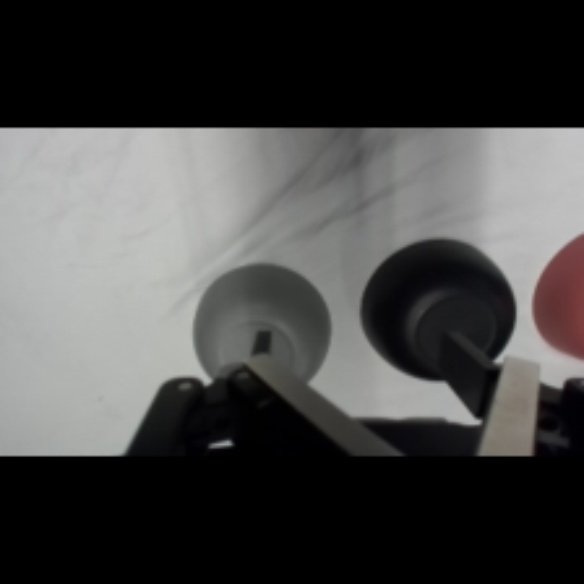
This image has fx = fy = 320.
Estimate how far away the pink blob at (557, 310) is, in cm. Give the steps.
True size ≈ 12.1 cm
Opposite edges: (557, 251), (557, 348)
Size in pixels = 348 - 251 = 97 px
Depth = focal length · true size / size in pixels = 320 · 12.1 / 97 = 39.9 cm
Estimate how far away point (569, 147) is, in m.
0.332
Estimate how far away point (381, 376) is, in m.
0.426
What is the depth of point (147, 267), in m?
0.385
